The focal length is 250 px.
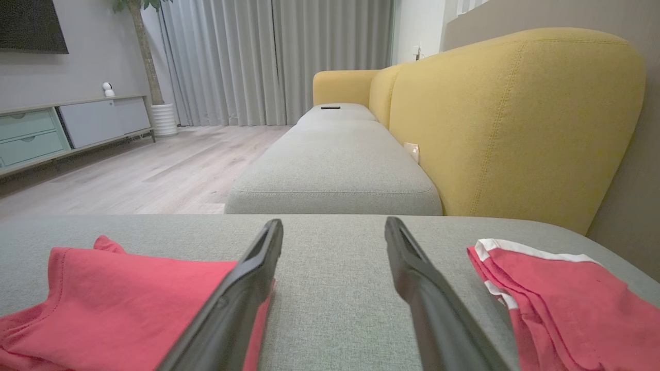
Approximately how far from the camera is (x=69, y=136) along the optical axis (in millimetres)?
1847

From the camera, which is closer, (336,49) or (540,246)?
(540,246)

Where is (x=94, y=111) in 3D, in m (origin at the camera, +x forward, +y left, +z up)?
(2.034, 1.965, 0.789)

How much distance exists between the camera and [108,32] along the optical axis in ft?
8.046

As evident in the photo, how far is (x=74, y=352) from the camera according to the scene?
0.165 meters

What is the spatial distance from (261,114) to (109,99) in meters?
1.833

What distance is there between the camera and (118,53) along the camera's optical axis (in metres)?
2.596

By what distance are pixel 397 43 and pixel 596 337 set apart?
331.8 cm

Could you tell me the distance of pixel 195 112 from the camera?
372.7 cm

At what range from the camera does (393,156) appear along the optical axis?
803 mm

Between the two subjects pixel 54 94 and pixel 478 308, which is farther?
pixel 54 94

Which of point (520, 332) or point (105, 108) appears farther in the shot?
point (105, 108)

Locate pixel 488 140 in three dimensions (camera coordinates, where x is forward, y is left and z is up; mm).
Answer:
(505, -316, 130)

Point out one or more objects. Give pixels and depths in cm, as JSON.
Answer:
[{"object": "white ribbed pot", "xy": [163, 119], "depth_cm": 299.9}, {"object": "low cabinet", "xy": [62, 129], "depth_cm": 179.6}]

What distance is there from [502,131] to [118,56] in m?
3.637

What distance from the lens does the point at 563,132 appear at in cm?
46.1

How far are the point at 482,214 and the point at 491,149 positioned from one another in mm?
144

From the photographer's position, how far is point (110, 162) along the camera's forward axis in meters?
2.125
